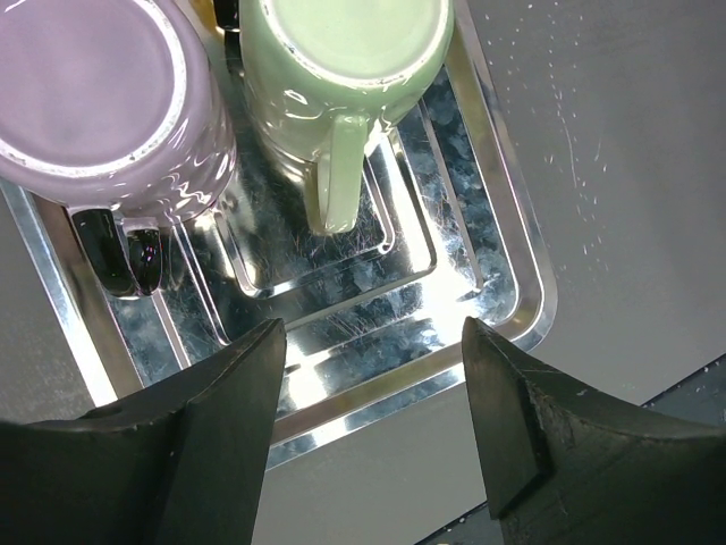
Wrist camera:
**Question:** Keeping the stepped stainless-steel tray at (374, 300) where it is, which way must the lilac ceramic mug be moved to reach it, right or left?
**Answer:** right

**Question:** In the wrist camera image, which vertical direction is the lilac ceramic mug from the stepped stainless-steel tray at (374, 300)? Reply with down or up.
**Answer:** up

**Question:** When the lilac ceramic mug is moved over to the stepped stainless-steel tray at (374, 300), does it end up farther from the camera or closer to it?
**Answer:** farther

